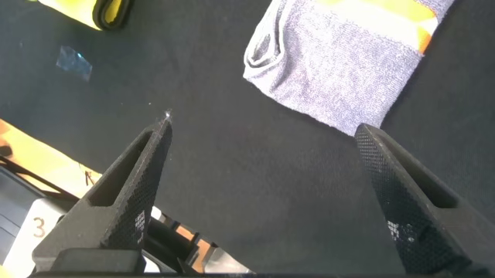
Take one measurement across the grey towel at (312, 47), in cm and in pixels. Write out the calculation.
Actual span: about 15.9 cm
Edges: (259, 23), (402, 88)
Apparent span = sqrt((402 - 259)^2 + (88 - 23)^2) = 157 px
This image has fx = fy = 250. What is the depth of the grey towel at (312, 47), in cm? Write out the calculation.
Distance from the camera = focal length * actual span / apparent span = 250 * 15.9 / 157 = 25.3 cm
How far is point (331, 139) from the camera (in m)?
0.31
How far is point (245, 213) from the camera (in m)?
0.36
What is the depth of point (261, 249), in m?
0.36
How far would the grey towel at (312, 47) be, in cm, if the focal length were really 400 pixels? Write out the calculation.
Distance from the camera = focal length * actual span / apparent span = 400 * 15.9 / 157 = 40.5 cm
